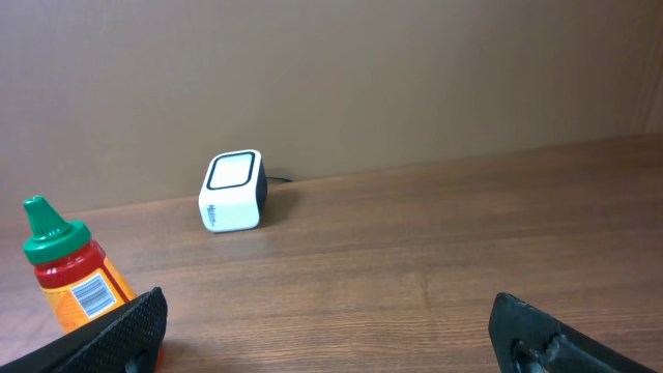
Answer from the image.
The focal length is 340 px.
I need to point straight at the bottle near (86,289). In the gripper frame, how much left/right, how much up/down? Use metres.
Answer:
To center the bottle near (86,289) on the tool axis, the gripper moves 0.183 meters to the left and 0.104 meters down.
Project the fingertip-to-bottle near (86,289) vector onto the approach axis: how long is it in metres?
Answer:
Projected onto the approach axis, the distance from the fingertips to the bottle near (86,289) comes to 0.122 meters.
